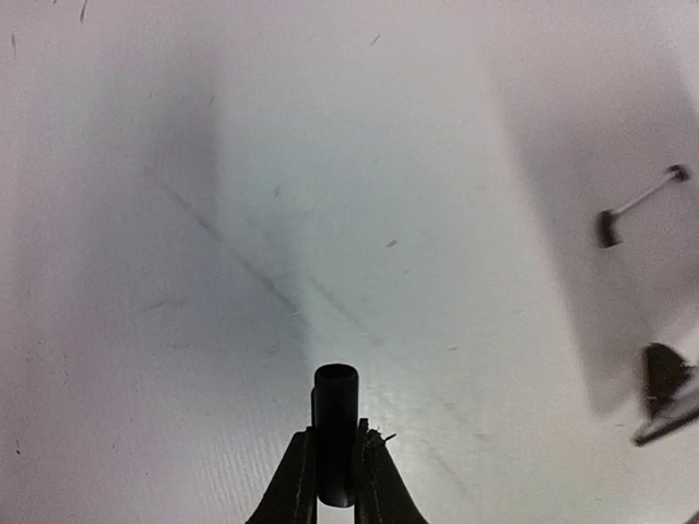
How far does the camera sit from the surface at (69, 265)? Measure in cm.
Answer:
17.1 centimetres
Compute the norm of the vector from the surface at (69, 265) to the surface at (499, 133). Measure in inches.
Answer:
10.9 inches
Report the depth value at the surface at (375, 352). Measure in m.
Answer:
0.192 metres
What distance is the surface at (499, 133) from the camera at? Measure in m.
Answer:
0.224 metres
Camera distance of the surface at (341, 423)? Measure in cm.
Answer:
8.7 centimetres
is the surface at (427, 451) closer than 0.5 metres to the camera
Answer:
yes
